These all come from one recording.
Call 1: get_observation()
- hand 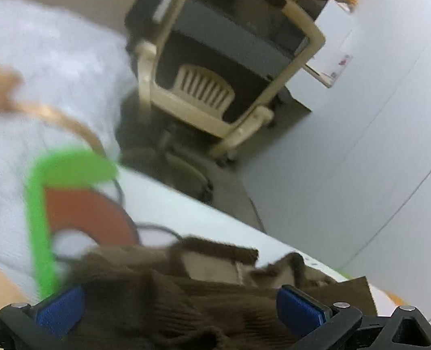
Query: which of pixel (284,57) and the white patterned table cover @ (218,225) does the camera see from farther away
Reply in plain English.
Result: Pixel (284,57) is further.
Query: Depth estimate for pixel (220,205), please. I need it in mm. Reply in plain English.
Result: Somewhere near 1451 millimetres.
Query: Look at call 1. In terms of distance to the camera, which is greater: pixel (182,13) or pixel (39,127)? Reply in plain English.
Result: That's pixel (182,13).
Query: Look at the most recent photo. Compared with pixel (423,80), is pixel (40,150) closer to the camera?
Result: yes
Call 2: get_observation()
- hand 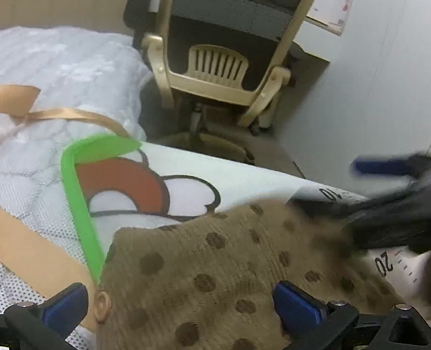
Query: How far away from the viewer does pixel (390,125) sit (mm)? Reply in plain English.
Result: 1004 millimetres, roughly.
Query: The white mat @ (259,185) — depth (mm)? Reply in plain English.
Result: It's roughly 291 millimetres from the lens.
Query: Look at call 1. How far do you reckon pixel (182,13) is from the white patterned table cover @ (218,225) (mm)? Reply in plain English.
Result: 754 millimetres
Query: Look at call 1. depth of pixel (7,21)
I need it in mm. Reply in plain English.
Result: Depth: 547 millimetres.
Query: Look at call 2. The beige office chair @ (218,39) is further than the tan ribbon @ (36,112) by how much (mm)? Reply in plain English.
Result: Looks like 566 millimetres.
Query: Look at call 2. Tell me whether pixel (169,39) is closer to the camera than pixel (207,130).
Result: yes
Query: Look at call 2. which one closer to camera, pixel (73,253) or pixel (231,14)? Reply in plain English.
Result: Pixel (73,253), I think.
